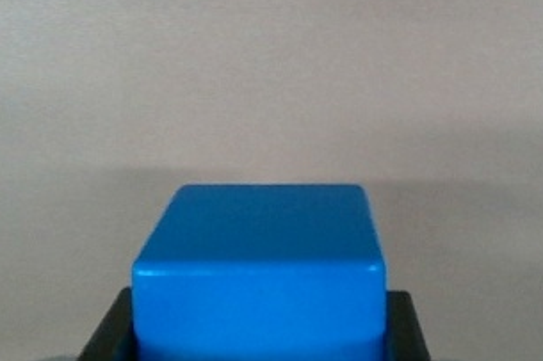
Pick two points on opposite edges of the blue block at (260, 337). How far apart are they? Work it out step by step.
Real size ~ 4.7 cm
Opposite edges: (137, 337), (383, 337)
Size in the image = 383 - 137 = 246 px
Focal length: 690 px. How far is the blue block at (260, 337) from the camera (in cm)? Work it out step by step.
Depth = focal length * real size / size in the image = 690 * 4.7 / 246 = 13.2 cm
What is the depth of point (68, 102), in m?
0.255
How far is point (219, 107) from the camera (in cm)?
25.5
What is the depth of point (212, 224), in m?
0.149
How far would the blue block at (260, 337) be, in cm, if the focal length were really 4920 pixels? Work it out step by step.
Depth = focal length * real size / size in the image = 4920 * 4.7 / 246 = 94.0 cm
